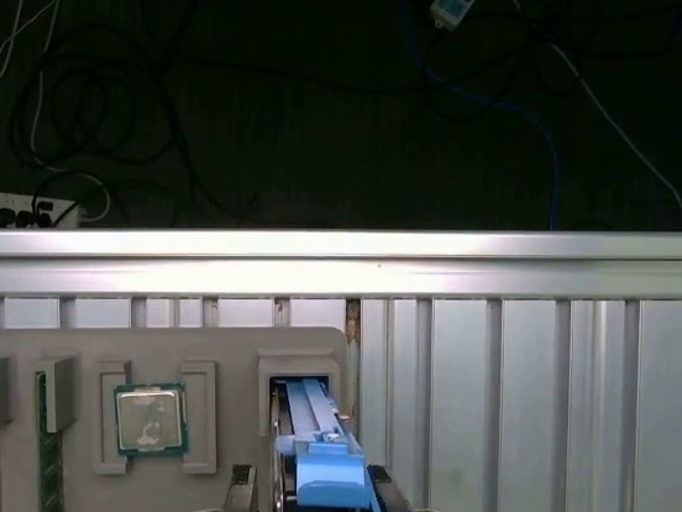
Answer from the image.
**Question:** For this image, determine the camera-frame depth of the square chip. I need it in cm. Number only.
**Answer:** 25.3

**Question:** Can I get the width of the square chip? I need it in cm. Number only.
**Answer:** 3.4

